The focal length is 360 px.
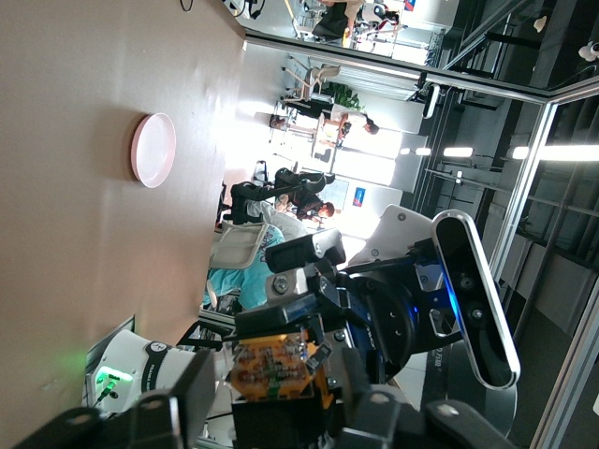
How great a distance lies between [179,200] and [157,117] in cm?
32.0

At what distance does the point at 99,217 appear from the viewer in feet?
2.428

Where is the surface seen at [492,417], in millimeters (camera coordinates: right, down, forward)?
(148, 147, 280)

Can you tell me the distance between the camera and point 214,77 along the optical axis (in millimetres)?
1146

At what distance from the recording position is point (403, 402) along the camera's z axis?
0.376 ft

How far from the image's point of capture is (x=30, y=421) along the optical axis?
0.684m

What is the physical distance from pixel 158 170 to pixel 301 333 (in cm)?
85.7

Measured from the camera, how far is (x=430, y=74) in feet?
3.840

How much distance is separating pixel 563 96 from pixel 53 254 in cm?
149.4

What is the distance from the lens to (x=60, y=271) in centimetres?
66.3

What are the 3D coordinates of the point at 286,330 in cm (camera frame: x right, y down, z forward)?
(-0.8, 5.0, 17.7)

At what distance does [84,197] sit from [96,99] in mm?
182

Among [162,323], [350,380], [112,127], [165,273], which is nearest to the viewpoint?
[350,380]

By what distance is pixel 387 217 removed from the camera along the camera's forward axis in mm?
269

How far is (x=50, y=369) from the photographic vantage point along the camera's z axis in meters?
0.700

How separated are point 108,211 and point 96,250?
8.4 cm

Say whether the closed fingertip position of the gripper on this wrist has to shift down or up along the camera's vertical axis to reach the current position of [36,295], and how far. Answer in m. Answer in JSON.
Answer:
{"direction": "down", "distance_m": 0.052}

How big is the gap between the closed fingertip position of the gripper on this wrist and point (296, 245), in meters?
0.091

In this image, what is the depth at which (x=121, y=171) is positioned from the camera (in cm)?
77.5

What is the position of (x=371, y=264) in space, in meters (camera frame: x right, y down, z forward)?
(0.048, 0.025, 0.254)

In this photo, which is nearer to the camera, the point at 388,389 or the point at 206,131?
the point at 388,389

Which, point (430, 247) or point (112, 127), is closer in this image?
point (430, 247)

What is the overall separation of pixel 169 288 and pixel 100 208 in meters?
0.538

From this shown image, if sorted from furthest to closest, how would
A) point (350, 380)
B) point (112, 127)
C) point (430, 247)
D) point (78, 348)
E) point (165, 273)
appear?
point (165, 273) → point (78, 348) → point (112, 127) → point (430, 247) → point (350, 380)

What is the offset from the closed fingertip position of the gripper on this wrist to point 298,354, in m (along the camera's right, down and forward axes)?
(0.008, -0.003, 0.006)

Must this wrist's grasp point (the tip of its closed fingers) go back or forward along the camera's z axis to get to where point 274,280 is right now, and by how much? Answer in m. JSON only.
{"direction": "forward", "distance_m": 0.052}
